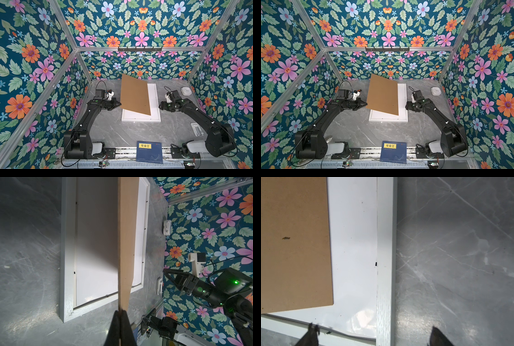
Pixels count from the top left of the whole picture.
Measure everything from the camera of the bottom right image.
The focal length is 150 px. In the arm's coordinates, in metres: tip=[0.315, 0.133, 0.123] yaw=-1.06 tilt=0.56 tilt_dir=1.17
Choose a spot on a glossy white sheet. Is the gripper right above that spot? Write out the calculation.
Glossy white sheet: pixel (351, 210)
Spot straight below the gripper: (400, 287)
Error right in the picture ≈ -0.061 m
Error up in the picture ≈ 0.092 m
Picture right, in the arm's axes = (cos(yaw), sin(yaw)) = (cos(-1.06), sin(-1.06)) = (0.489, -0.872)
Picture up, in the arm's axes = (-sin(yaw), cos(yaw)) = (0.872, 0.489)
Move = error right × picture right + error up × picture up = -0.061 × (0.489, -0.872) + 0.092 × (0.872, 0.489) = (0.050, 0.098) m
Target = tip + move = (0.315, 0.133) + (0.050, 0.098) = (0.365, 0.231) m
Distance to move = √(0.050² + 0.098²) = 0.110 m
Lined up (within 0.02 m)? 0.110 ≥ 0.02, so no
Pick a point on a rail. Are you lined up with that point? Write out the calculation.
Rail: pixel (386, 234)
Spot straight below the gripper: (400, 287)
Error right in the picture ≈ -0.013 m
Error up in the picture ≈ 0.062 m
Picture right, in the arm's axes = (cos(yaw), sin(yaw)) = (cos(-1.06), sin(-1.06)) = (0.489, -0.872)
Picture up, in the arm's axes = (-sin(yaw), cos(yaw)) = (0.872, 0.489)
Move = error right × picture right + error up × picture up = -0.013 × (0.489, -0.872) + 0.062 × (0.872, 0.489) = (0.048, 0.042) m
Target = tip + move = (0.315, 0.133) + (0.048, 0.042) = (0.363, 0.175) m
Distance to move = √(0.048² + 0.042²) = 0.064 m
Lined up (within 0.02 m)? 0.064 ≥ 0.02, so no
